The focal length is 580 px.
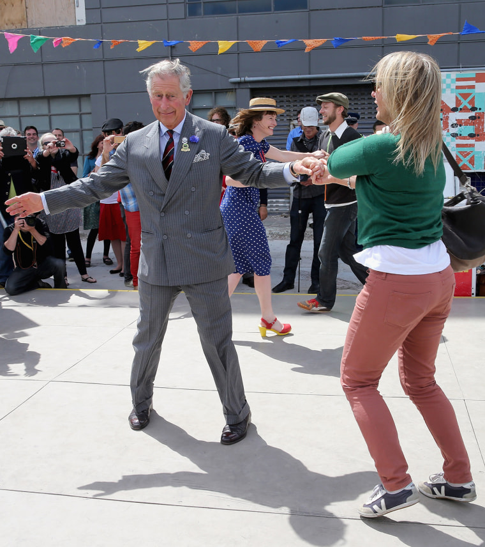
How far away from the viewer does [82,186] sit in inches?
123

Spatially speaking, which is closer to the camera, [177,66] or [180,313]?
[177,66]

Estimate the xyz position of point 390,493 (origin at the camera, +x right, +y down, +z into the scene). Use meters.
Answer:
(0.62, 0.92, 2.42)

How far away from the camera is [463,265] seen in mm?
2562

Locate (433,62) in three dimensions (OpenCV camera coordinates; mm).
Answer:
(737, -811, 2234)

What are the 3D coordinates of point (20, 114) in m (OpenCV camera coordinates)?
(-5.88, -4.21, 15.38)

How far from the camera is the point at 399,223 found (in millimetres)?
2279

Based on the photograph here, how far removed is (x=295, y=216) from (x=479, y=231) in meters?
4.34

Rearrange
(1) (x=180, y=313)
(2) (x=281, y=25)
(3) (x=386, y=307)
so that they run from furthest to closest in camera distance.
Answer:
1. (2) (x=281, y=25)
2. (1) (x=180, y=313)
3. (3) (x=386, y=307)

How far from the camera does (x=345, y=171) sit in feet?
7.57

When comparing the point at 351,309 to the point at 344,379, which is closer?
the point at 344,379

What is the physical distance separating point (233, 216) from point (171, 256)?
5.93 feet

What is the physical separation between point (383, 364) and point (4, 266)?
590 centimetres

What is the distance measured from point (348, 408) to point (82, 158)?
44.5ft

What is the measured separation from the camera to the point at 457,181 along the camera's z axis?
21.3ft

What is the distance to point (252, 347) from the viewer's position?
15.8ft

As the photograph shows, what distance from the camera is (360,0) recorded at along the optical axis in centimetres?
1339

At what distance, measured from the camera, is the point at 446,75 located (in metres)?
6.48

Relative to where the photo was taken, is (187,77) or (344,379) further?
(187,77)

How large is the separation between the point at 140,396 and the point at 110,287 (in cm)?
402

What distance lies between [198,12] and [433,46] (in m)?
5.61

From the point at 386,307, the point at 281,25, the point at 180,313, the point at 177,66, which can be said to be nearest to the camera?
the point at 386,307

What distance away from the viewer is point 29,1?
14781 millimetres
